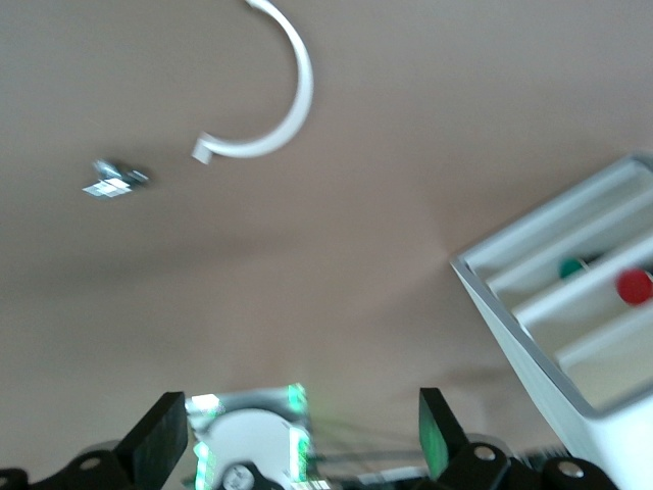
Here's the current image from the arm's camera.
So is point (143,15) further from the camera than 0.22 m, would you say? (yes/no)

yes

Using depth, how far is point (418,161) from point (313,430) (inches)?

18.9 in

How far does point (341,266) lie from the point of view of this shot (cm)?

54.3 cm

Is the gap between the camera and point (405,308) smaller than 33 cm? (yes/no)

no

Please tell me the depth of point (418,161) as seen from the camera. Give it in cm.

49.0 cm

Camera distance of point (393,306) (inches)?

22.9 in

